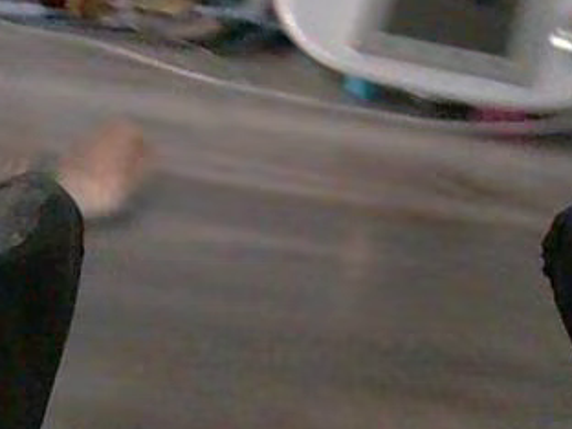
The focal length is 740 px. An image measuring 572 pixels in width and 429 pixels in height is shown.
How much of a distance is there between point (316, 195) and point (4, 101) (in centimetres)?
19.0

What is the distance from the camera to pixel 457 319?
281 millimetres

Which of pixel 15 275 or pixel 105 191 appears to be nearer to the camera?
pixel 15 275

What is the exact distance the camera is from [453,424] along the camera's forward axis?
0.228 m

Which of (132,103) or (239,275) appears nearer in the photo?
(239,275)

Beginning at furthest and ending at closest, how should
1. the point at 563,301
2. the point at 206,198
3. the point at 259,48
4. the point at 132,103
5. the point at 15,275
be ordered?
the point at 259,48 > the point at 132,103 > the point at 206,198 > the point at 563,301 > the point at 15,275

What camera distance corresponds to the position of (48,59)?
1.657 feet

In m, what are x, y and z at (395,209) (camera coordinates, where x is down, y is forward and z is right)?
(-0.003, 0.364, 0.053)

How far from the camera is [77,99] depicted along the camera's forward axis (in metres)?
0.437

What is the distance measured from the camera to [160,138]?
15.76 inches

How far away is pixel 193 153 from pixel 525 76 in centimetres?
23.8

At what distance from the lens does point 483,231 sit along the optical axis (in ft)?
1.166

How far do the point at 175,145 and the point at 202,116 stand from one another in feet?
0.183

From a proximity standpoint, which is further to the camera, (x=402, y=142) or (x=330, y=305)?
(x=402, y=142)

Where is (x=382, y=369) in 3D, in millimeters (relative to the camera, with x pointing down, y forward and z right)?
(51, 247, 32)

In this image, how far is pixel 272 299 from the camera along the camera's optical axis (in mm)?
275

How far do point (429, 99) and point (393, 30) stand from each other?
0.181ft

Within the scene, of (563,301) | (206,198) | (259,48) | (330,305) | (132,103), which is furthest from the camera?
(259,48)

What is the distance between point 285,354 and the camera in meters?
0.247

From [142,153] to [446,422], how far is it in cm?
21.0

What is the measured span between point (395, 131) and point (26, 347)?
41.0cm

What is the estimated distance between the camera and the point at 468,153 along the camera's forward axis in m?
0.455

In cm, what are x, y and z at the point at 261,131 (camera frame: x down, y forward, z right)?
(-5.0, 43.5, -1.5)
